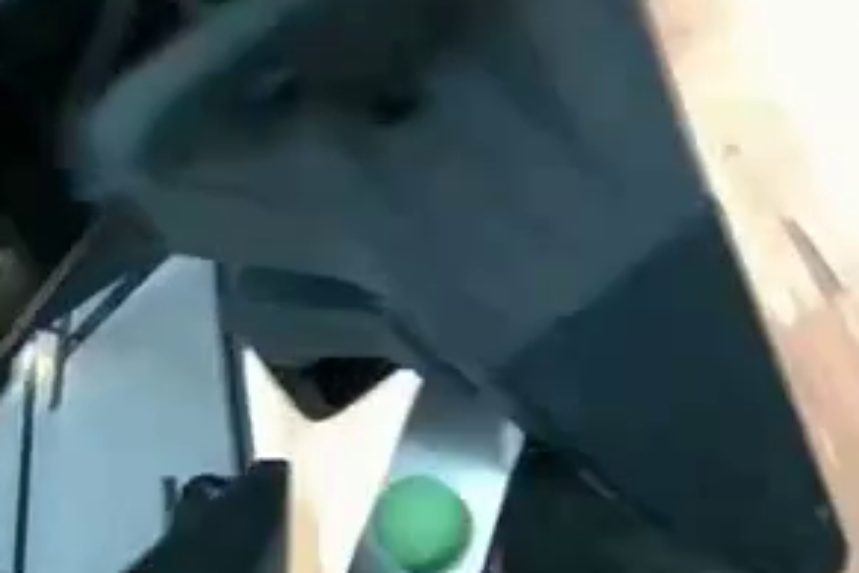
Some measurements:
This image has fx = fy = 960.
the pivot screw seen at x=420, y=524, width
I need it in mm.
12 millimeters

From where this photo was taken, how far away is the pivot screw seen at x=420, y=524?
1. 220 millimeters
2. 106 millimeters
2

